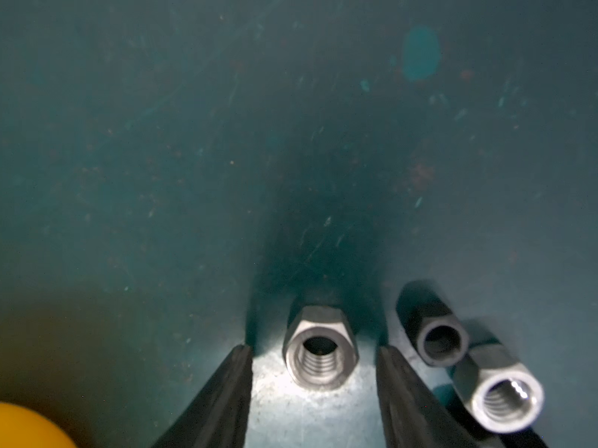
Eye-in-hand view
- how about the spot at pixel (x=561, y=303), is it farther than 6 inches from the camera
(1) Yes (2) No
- 2
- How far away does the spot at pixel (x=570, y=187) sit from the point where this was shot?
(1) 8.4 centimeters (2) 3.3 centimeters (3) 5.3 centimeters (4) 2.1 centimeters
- 1
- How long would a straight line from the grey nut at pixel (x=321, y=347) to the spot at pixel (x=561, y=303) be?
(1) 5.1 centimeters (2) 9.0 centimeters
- 2
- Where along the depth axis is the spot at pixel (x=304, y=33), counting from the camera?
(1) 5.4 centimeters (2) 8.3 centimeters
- 2
